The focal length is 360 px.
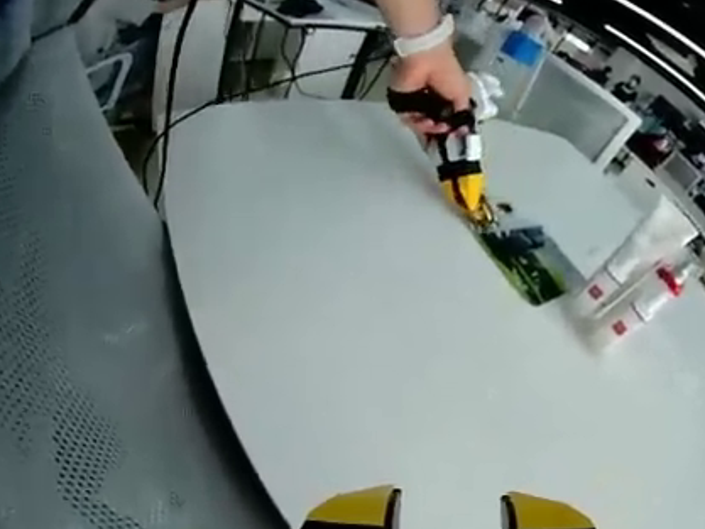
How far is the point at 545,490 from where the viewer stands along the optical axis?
8.32 inches

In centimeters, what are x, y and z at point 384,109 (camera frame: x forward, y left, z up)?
(61.7, -4.4, 28.8)

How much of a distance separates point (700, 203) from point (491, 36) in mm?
2658

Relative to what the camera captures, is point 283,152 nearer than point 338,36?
Yes

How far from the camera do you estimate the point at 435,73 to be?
1.161ft

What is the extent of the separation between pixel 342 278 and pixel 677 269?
349 mm

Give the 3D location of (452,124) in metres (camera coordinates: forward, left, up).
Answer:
(0.398, -0.109, 0.173)

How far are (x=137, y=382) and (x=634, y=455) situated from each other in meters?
0.463

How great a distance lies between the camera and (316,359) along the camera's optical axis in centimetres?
25.5

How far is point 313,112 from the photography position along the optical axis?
53.2 centimetres

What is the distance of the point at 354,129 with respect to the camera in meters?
0.523

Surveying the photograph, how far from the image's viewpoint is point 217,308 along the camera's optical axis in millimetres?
263

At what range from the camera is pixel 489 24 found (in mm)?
2554

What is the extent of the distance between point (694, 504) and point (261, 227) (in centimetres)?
60.1

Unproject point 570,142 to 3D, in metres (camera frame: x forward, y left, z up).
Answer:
(1.078, -0.748, 0.483)

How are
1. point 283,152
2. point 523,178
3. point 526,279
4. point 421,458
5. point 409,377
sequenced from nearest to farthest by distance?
point 421,458 → point 409,377 → point 526,279 → point 283,152 → point 523,178

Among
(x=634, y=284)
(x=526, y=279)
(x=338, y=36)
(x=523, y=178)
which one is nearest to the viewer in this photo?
(x=634, y=284)

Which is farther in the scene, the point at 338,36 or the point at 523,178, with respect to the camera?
the point at 338,36

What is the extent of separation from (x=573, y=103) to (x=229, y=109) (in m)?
1.110

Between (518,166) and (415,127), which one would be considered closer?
(415,127)

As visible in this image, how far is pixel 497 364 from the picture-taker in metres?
0.291

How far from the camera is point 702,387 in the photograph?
36.2cm

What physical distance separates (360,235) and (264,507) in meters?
0.259
